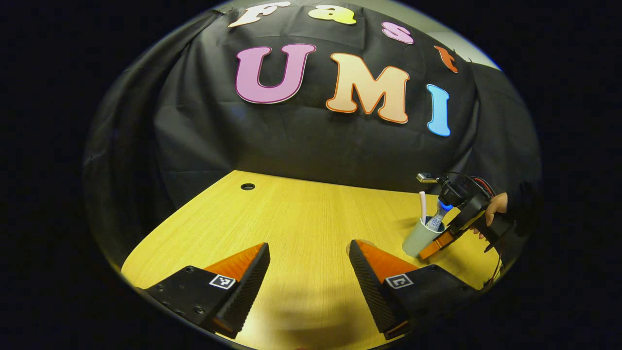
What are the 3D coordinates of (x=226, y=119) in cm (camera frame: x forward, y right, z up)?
(50.6, -33.0, 26.2)

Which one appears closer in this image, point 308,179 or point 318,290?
point 318,290

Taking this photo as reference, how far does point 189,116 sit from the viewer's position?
448 mm

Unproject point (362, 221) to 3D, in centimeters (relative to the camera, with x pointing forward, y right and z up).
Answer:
(46.3, 16.7, -15.6)

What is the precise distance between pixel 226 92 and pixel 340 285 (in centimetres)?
75.2

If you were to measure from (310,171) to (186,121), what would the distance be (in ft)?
2.007

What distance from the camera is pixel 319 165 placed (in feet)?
2.131

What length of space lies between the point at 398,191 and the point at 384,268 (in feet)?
2.430

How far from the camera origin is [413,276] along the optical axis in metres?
0.061

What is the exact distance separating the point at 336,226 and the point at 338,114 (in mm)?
448

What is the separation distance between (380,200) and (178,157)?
0.927m

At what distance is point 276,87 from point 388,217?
0.663 metres

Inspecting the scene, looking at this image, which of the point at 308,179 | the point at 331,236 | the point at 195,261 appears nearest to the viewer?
the point at 195,261

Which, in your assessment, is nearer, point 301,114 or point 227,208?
point 227,208

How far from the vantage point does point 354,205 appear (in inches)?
21.66

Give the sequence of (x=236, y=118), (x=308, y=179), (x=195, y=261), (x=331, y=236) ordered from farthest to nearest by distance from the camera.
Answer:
(x=308, y=179) → (x=236, y=118) → (x=331, y=236) → (x=195, y=261)

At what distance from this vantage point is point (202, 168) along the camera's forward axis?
57.7 cm

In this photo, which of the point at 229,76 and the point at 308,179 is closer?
the point at 229,76

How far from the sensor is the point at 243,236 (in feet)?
1.087

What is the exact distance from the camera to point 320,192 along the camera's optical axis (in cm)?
60.7

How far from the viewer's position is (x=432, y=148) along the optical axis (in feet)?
1.912

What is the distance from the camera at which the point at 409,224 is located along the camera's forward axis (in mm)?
458

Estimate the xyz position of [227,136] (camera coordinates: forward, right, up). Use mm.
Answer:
(549, -342, 193)
